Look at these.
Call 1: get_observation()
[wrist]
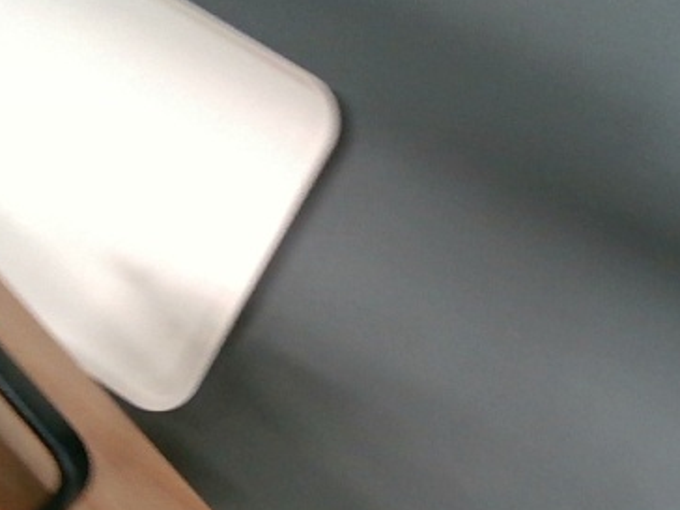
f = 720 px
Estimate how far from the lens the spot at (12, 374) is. 27.5 cm
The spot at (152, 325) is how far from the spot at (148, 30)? 21.1 cm
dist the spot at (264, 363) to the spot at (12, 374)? 26.0 cm
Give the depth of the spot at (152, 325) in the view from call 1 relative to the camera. 54.1 cm
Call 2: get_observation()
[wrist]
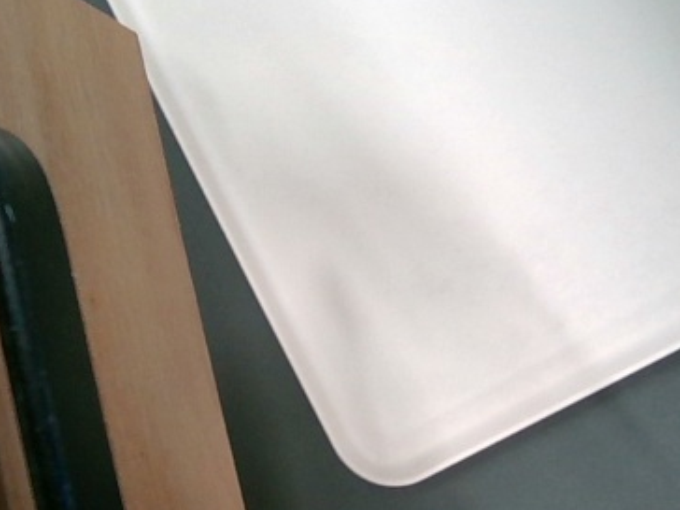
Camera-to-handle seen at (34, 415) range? 11.3 cm
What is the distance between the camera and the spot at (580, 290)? 33.4 cm
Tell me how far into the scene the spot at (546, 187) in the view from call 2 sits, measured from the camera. 34.2 cm
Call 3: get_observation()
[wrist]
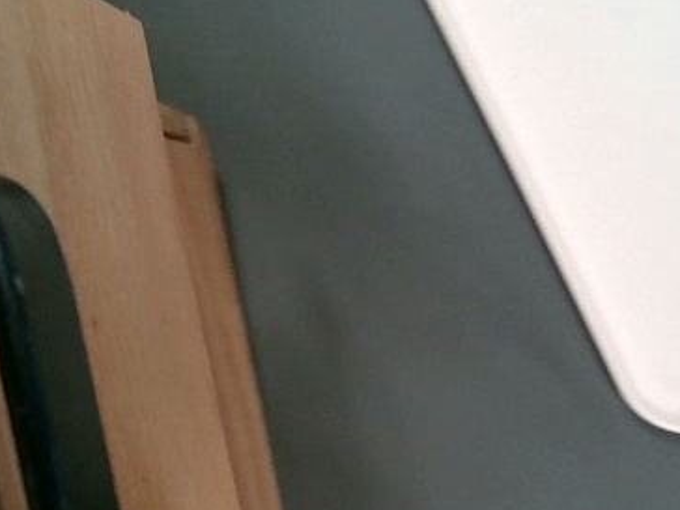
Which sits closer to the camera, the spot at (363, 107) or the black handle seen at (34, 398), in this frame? the black handle seen at (34, 398)
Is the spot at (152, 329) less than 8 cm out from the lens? no
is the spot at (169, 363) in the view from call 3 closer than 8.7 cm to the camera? no
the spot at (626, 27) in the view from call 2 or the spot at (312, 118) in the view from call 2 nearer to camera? the spot at (626, 27) in the view from call 2
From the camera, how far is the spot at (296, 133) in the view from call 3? 39.2 cm
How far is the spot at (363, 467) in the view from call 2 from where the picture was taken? 36.6 cm
